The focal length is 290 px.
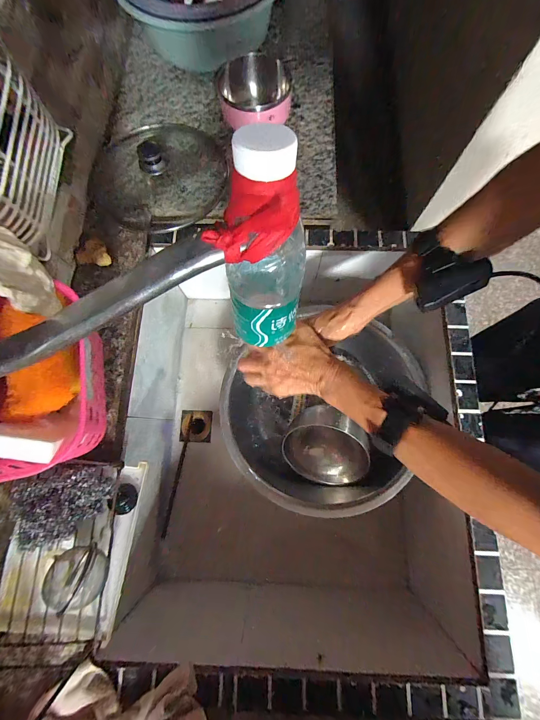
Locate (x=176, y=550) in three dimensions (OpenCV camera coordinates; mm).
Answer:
(-174, 356, 534)

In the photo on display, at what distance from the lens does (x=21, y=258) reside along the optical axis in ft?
0.70

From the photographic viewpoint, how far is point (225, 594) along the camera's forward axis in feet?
1.61

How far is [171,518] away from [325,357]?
1.542 feet

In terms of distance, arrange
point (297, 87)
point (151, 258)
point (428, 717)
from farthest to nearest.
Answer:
1. point (297, 87)
2. point (428, 717)
3. point (151, 258)

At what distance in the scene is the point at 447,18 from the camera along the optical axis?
0.57m

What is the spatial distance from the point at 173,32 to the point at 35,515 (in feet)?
2.38

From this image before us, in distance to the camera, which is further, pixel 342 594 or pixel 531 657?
pixel 531 657

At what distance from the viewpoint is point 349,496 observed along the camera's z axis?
1.578 feet

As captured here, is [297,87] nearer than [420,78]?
Yes

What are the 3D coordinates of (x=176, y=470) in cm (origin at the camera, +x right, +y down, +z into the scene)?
(-20.0, 23.7, 61.5)

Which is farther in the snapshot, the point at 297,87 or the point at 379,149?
the point at 379,149

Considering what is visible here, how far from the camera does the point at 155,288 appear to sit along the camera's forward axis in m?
0.18

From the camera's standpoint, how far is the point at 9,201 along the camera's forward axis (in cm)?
23.5

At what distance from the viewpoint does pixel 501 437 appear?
489 mm

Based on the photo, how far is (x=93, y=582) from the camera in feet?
1.01

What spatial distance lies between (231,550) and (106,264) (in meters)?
0.56

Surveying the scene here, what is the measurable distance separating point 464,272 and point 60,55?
23.90 inches

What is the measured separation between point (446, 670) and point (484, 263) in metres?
0.52

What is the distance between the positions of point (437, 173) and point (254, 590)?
121.1 centimetres

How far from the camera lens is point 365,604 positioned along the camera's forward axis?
0.48 metres

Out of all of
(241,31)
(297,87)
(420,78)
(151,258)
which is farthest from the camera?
(420,78)

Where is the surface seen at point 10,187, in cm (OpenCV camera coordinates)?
(-21.5, -14.4, 23.8)
